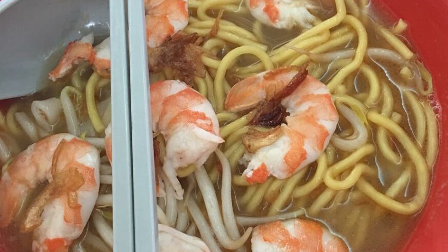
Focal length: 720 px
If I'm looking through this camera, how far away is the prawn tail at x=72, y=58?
25.4 centimeters

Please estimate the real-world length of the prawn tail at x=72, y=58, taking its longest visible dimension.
1.9 centimeters

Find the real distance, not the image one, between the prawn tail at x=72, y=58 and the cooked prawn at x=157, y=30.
3.2 centimeters

